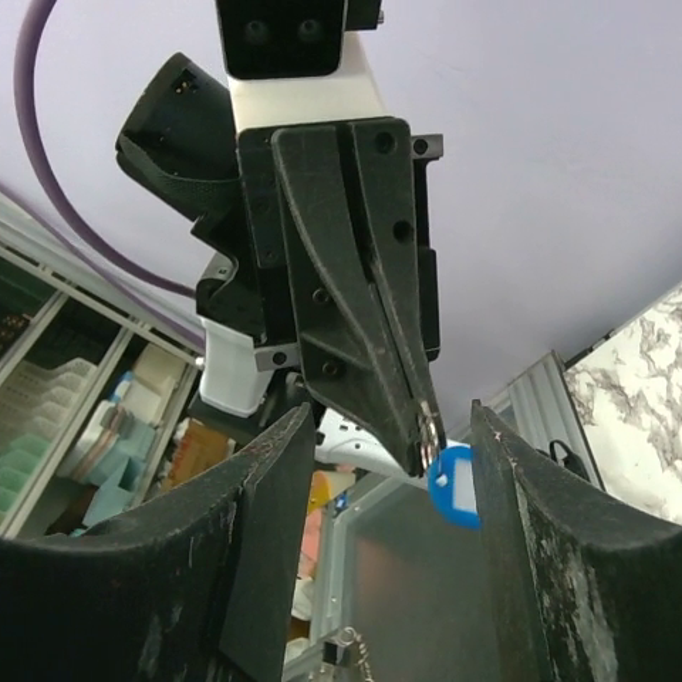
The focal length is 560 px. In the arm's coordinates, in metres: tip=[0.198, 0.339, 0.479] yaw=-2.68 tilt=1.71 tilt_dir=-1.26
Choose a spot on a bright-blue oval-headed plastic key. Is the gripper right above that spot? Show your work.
Bright-blue oval-headed plastic key: pixel (449, 476)
Spot straight below the gripper: (441, 450)
Error right in the image: about -0.001 m
Error up in the image: about -0.007 m
Image right, in the arm's axes = (cos(yaw), sin(yaw)) = (cos(-2.68), sin(-2.68)) = (-0.895, -0.445)
Image up, in the arm's axes = (-sin(yaw), cos(yaw)) = (0.445, -0.895)
Move = error right * image right + error up * image up = -0.001 * (-0.895, -0.445) + (-0.007) * (0.445, -0.895) = (-0.002, 0.007) m
Target = tip + move = (0.198, 0.339) + (-0.002, 0.007) = (0.196, 0.346) m
Length of the move = sqrt((-0.002)^2 + 0.007^2) = 0.007 m
Lined up (within 0.02 m)? 0.007 < 0.02, so yes
